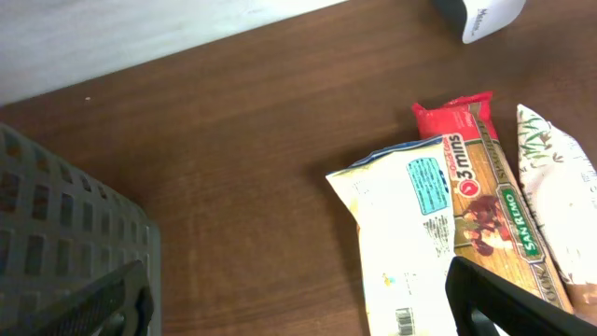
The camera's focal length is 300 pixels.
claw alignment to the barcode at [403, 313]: 0.106 m to the right and 0.193 m down
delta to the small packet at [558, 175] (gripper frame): 0.259 m to the right, 0.066 m down and 0.196 m forward
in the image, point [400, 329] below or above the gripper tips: below
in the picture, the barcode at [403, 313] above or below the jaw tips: below
